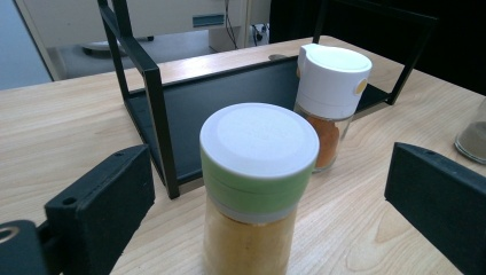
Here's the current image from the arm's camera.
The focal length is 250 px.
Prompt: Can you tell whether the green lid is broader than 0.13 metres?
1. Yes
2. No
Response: 2. No

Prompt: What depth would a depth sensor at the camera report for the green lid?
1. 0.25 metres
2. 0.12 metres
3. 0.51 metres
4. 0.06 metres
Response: 2. 0.12 metres

